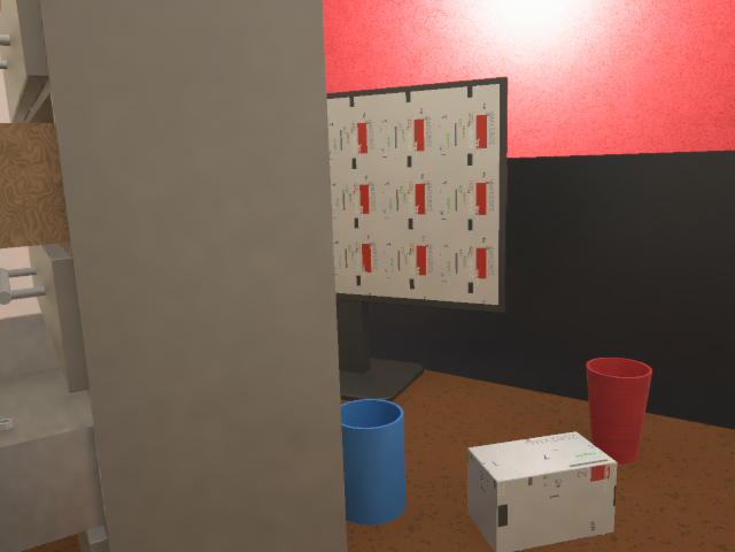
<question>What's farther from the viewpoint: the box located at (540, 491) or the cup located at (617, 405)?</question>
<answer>the cup</answer>
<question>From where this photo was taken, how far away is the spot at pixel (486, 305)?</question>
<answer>86.5cm</answer>
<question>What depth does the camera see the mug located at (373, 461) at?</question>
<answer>58.2cm</answer>
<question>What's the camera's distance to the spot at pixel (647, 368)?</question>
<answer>69.6cm</answer>
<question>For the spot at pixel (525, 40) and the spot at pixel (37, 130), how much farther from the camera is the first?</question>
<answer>232.5cm</answer>
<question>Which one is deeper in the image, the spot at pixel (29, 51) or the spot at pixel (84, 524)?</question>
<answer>the spot at pixel (84, 524)</answer>
